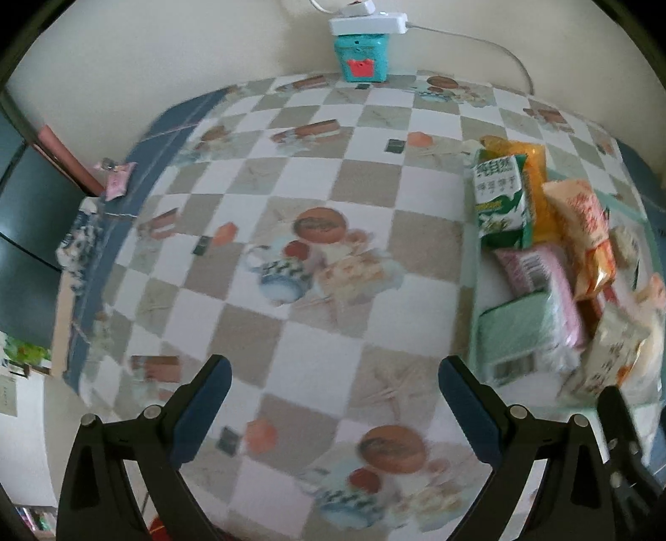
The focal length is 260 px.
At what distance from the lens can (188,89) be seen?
468 millimetres

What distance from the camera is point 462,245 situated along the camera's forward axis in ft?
0.68

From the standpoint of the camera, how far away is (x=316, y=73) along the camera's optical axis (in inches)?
15.30

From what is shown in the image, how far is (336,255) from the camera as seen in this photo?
0.23 meters

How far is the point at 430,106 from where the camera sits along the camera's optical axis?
0.29m

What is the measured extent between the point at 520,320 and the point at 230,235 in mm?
272

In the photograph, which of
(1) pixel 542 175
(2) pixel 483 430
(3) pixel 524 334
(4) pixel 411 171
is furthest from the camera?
(4) pixel 411 171

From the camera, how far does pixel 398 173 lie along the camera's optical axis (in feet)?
0.82

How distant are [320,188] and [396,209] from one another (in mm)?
83

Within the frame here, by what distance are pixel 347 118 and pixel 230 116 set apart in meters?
0.23

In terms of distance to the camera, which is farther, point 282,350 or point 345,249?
point 345,249

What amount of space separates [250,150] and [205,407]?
1.081 ft

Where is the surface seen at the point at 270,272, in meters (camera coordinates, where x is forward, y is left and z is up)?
(0.231, 0.056, -0.002)

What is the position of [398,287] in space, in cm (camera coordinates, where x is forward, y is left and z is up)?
(20.3, -5.3, -1.3)

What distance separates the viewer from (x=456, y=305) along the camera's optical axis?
18.7 cm

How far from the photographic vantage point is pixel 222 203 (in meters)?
0.28

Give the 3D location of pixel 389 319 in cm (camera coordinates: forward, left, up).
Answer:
(19.4, -4.4, -3.8)

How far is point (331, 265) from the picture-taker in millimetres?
222

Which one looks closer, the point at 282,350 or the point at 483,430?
the point at 483,430

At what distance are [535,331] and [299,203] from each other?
0.769 ft

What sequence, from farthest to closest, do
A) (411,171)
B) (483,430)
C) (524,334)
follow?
(411,171), (524,334), (483,430)

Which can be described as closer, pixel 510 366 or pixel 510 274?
pixel 510 366

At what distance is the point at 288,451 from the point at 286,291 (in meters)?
0.14
